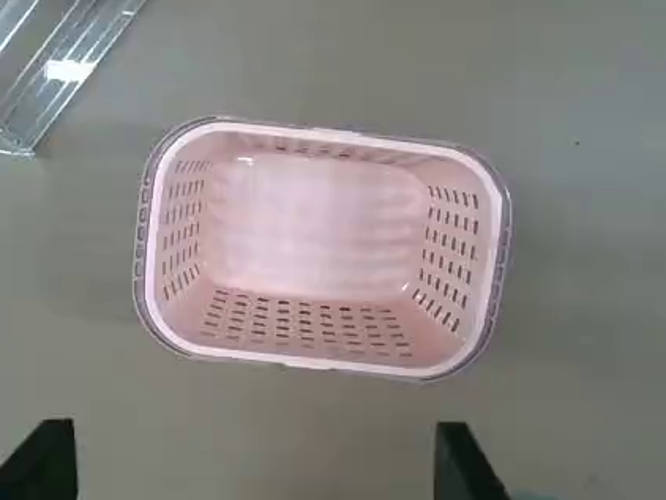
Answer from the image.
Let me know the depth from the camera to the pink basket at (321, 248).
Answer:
0.667 m
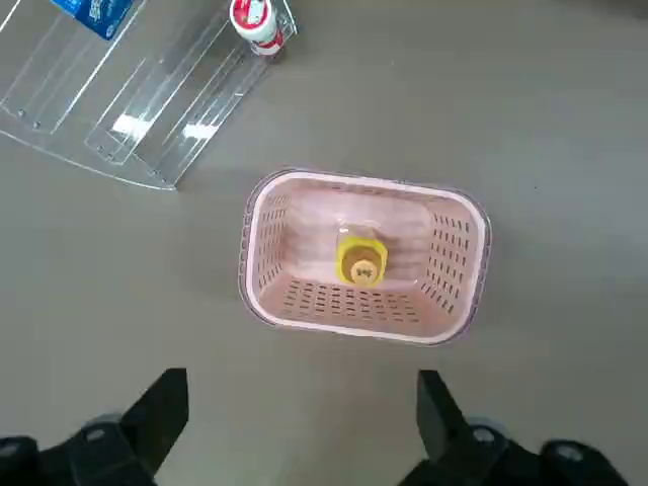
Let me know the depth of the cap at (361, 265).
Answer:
0.430 m
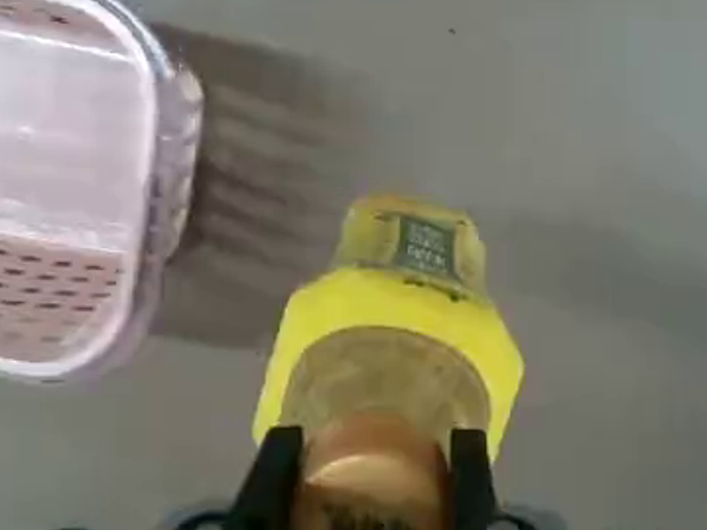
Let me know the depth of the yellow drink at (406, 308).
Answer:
0.181 m
